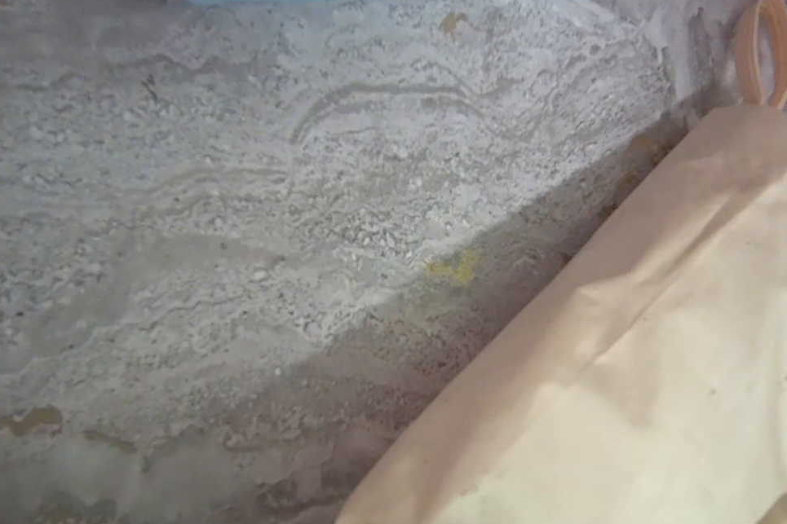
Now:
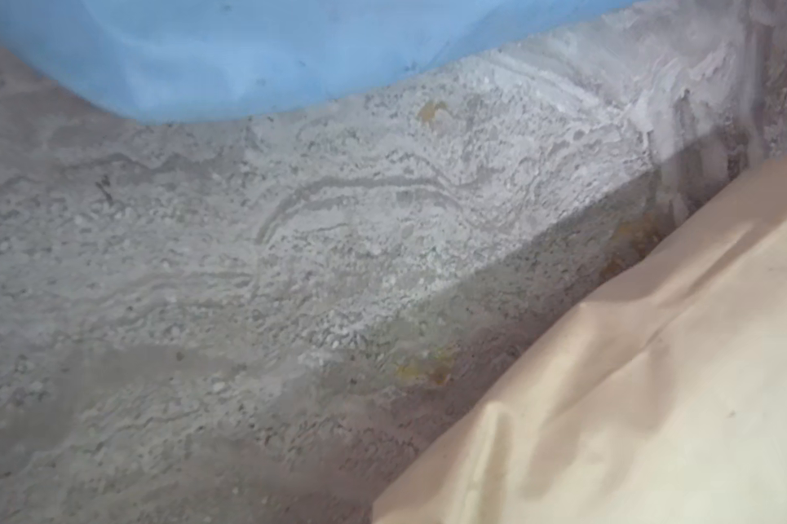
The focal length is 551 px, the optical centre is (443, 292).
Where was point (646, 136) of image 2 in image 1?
[660, 52]
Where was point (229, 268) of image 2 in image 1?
[266, 165]
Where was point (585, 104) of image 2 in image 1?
[600, 19]
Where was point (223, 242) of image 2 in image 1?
[259, 141]
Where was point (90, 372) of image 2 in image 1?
[143, 256]
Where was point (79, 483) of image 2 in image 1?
[136, 358]
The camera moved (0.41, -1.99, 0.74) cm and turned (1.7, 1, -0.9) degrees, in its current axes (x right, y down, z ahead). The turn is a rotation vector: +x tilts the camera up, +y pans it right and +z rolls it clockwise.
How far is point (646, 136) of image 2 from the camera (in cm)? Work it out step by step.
Match in image 1: (660, 52)
Lens distortion: small, but non-square pixels can throw off triangulation
Depth by eye ~ 17.2 cm
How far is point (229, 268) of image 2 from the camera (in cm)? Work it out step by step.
Match in image 1: (266, 165)
Lens distortion: small
With the camera's turn undone = (266, 165) rotated by (-1.7, -1, 0.9) degrees = (258, 179)
Disparity in y = 179 - 268 = -89 px
Pixels from centre = 179 - 292 = -113 px
Depth = (focal length * move down - pixels from centre * move ahead) / disparity = (551 * (-1.99) - (-113) * 0.74) / (-89) = (-1096.49 - (-83.62)) / (-89) = -1012.87 / (-89) = 11.4 cm
